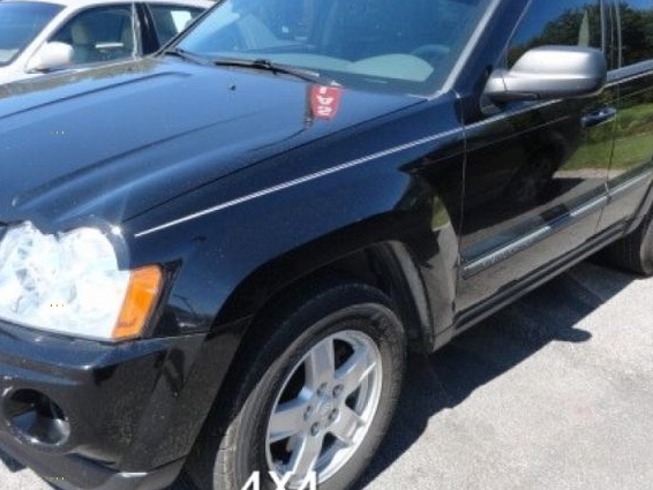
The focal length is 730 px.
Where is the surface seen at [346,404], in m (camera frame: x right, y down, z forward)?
(0.07, 0.56, 2.59)

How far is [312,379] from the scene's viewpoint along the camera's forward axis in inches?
91.6

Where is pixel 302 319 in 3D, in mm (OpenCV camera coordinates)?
(-70, 220, 2130)

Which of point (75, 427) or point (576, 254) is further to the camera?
point (576, 254)

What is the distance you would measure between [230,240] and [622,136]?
2.49m

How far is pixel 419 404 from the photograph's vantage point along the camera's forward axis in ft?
10.5

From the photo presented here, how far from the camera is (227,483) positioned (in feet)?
7.01

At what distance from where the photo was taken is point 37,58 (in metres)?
5.13

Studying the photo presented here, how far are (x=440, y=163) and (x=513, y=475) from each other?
1.23 metres

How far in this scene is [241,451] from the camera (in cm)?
211

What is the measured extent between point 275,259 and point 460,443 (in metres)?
1.41

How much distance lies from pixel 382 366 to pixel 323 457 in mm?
376

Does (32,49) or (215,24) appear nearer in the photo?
(215,24)

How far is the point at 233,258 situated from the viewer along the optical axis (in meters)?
1.90

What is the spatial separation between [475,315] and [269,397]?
1.16m

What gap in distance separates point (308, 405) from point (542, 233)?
4.64ft

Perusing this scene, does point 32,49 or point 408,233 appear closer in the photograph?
point 408,233

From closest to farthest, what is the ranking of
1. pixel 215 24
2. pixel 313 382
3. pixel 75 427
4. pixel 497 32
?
pixel 75 427 < pixel 313 382 < pixel 497 32 < pixel 215 24

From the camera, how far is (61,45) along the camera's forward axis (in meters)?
5.06

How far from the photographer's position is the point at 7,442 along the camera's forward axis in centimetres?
192

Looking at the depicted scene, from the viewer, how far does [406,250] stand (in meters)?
2.43

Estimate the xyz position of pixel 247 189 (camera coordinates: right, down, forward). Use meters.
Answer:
(-0.22, -0.15, 1.99)

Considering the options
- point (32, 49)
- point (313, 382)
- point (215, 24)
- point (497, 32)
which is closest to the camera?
point (313, 382)
